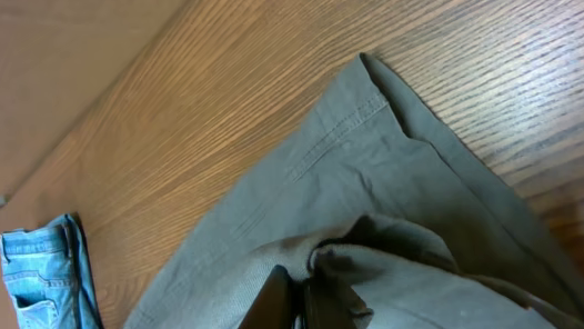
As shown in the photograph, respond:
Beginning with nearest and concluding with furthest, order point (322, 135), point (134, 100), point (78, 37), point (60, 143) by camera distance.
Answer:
point (322, 135) < point (78, 37) < point (134, 100) < point (60, 143)

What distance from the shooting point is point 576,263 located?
20.4cm

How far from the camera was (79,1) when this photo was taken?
317mm

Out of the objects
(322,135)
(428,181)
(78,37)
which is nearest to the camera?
(428,181)

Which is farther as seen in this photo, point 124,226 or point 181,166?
point 124,226

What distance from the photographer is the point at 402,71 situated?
252mm

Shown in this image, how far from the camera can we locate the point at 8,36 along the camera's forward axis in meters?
0.322

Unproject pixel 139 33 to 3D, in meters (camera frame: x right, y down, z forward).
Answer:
(-0.172, -0.147, 0.402)

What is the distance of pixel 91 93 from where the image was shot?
49.3 centimetres

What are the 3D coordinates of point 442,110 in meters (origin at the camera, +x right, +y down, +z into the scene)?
(0.101, -0.036, 0.239)

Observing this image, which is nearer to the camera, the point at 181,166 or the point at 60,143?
the point at 181,166

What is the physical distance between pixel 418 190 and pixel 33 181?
29.45 inches

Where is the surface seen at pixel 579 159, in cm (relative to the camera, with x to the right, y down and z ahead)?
(16.1, -0.3, 19.7)

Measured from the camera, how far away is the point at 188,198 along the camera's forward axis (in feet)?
1.360

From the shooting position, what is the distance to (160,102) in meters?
0.429

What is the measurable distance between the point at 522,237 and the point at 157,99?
39.1 centimetres

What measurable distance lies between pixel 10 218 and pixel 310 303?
989mm

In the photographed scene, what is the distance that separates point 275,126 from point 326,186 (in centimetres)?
7.5

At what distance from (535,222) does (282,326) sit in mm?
205

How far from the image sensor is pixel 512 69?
0.212m

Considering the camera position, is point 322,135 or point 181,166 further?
point 181,166

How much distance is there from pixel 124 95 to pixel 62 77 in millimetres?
73

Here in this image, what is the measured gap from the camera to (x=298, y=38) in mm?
302
